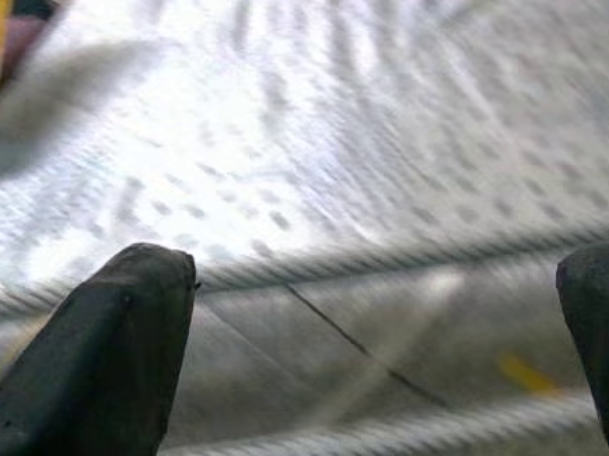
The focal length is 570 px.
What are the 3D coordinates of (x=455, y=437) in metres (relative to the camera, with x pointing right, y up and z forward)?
(0.059, -0.082, 0.221)

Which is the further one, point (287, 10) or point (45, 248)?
point (287, 10)

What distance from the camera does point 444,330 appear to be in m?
0.21

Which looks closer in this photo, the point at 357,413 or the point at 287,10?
the point at 357,413

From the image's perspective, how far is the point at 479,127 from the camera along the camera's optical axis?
266 mm

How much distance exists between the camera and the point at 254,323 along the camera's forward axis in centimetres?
20.5

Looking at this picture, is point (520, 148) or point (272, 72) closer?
point (520, 148)

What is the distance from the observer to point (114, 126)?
28.5cm

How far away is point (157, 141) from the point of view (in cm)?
27.5

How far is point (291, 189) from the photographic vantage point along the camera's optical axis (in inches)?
9.48

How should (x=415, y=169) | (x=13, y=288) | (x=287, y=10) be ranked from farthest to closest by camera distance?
(x=287, y=10)
(x=415, y=169)
(x=13, y=288)

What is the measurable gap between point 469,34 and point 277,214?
0.20m

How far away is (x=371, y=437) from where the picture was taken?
0.716 feet

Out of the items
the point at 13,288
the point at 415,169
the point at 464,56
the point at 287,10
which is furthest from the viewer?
the point at 287,10

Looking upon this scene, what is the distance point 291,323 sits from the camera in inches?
8.08

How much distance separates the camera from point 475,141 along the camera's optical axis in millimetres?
257

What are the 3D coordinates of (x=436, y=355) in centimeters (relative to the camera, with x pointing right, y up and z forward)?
(4.9, -4.8, 21.0)

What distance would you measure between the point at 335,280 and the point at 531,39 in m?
0.23

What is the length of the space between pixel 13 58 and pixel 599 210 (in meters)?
0.34

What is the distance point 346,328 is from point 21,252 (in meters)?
0.12

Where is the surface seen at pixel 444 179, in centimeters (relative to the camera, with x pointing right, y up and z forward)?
(5.9, 2.0, 23.8)

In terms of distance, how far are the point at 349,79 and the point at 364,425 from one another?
0.18 m

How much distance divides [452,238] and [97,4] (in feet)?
1.12
